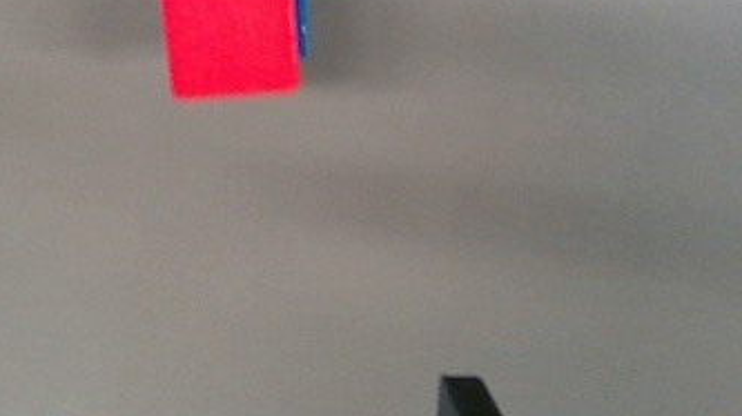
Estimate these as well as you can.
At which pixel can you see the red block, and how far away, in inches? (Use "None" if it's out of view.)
x=232, y=23, 12.5 inches
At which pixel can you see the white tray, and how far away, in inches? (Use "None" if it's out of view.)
None
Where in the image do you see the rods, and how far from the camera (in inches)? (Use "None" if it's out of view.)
None
